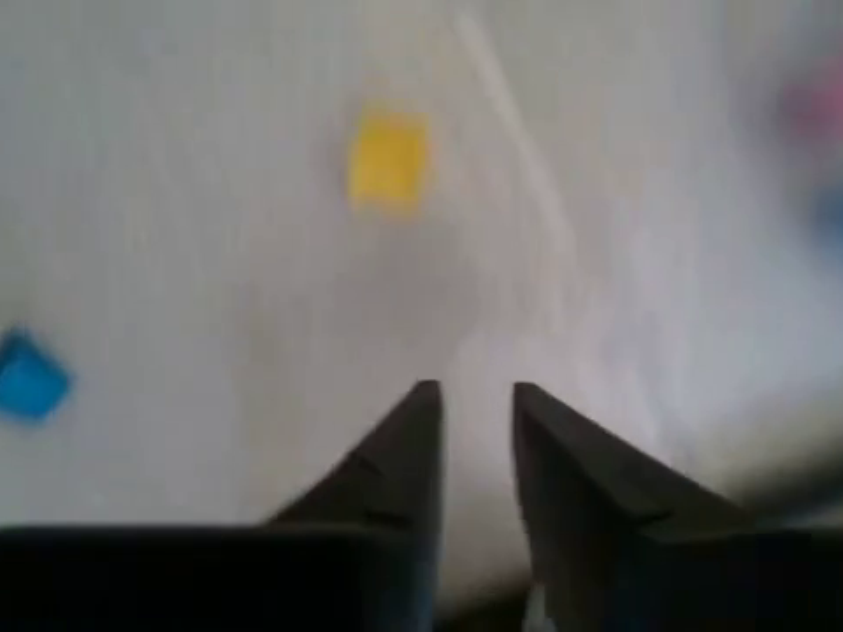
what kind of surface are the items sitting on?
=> They're on a pale, whitish-grey surface that looks blurry in this shot.
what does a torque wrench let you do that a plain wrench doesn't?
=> It lets you tighten a fastener to a specific torque.
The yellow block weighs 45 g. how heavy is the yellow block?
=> It weighs 45 g.
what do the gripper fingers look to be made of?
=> They look like dark plastic, though the blur makes it hard to be sure.
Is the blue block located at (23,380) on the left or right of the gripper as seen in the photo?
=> left
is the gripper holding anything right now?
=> No, there's nothing visible between the two fingers.
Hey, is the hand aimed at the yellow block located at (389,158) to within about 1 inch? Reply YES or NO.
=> NO
